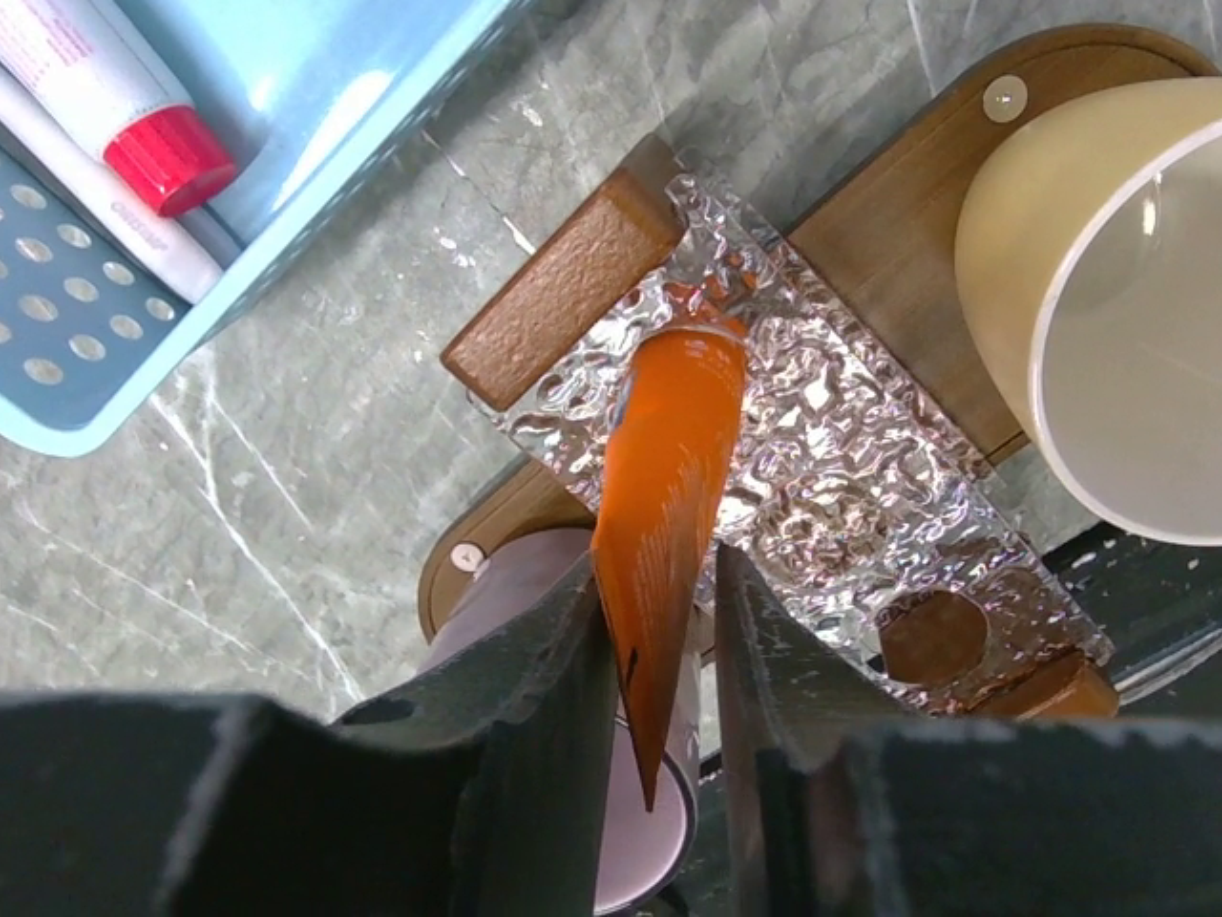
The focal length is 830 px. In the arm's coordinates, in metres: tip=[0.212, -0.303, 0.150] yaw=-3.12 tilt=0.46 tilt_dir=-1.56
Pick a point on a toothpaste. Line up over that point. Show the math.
Toothpaste: pixel (663, 478)
Spot straight below the gripper: (687, 343)
Gap right in the image ≈ -0.001 m
Gap up in the image ≈ 0.021 m, ignoring height (the point only appears below the landing spot because of the viewpoint)
Image right, in the arm's axes = (cos(yaw), sin(yaw)) = (cos(-3.12), sin(-3.12)) = (-1.000, -0.022)
Image up, in the arm's axes = (-sin(yaw), cos(yaw)) = (0.022, -1.000)
Move = gap right × image right + gap up × image up = -0.001 × (-1.000, -0.022) + 0.021 × (0.022, -1.000) = (0.001, -0.021) m
New position = tip + move = (0.212, -0.303) + (0.001, -0.021) = (0.213, -0.324) m
Distance to move = √(0.001² + (-0.021)²) = 0.021 m
Lined up before moving (within 0.02 m)? 0.021 ≥ 0.02, so no
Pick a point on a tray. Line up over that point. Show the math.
Tray: pixel (890, 230)
Spot straight below the gripper: (687, 343)
Gap right in the image ≈ 0.057 m
Gap up in the image ≈ 0.043 m
Image right, in the arm's axes = (cos(yaw), sin(yaw)) = (cos(-3.12), sin(-3.12)) = (-1.000, -0.022)
Image up, in the arm's axes = (-sin(yaw), cos(yaw)) = (0.022, -1.000)
Move = gap right × image right + gap up × image up = 0.057 × (-1.000, -0.022) + 0.043 × (0.022, -1.000) = (-0.056, -0.044) m
New position = tip + move = (0.212, -0.303) + (-0.056, -0.044) = (0.156, -0.347) m
Distance to move = √((-0.056)² + (-0.044)²) = 0.071 m
Lined up before moving (within 0.02 m)? 0.071 ≥ 0.02, so no
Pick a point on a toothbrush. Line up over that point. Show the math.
Toothbrush: pixel (126, 228)
Spot straight below the gripper: (687, 343)
Gap right in the image ≈ -0.165 m
Gap up in the image ≈ 0.040 m
Image right, in the arm's axes = (cos(yaw), sin(yaw)) = (cos(-3.12), sin(-3.12)) = (-1.000, -0.022)
Image up, in the arm's axes = (-sin(yaw), cos(yaw)) = (0.022, -1.000)
Move = gap right × image right + gap up × image up = -0.165 × (-1.000, -0.022) + 0.040 × (0.022, -1.000) = (0.166, -0.036) m
New position = tip + move = (0.212, -0.303) + (0.166, -0.036) = (0.378, -0.339) m
Distance to move = √(0.166² + (-0.036)²) = 0.170 m
Lined up before moving (within 0.02 m)? 0.170 ≥ 0.02, so no
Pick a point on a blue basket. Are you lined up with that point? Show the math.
Blue basket: pixel (14, 287)
Spot straight below the gripper: (687, 343)
Gap right in the image ≈ -0.180 m
Gap up in the image ≈ 0.029 m
Image right, in the arm's axes = (cos(yaw), sin(yaw)) = (cos(-3.12), sin(-3.12)) = (-1.000, -0.022)
Image up, in the arm's axes = (-sin(yaw), cos(yaw)) = (0.022, -1.000)
Move = gap right × image right + gap up × image up = -0.180 × (-1.000, -0.022) + 0.029 × (0.022, -1.000) = (0.181, -0.025) m
New position = tip + move = (0.212, -0.303) + (0.181, -0.025) = (0.393, -0.328) m
Distance to move = √(0.181² + (-0.025)²) = 0.183 m
Lined up (within 0.02 m)? 0.183 ≥ 0.02, so no
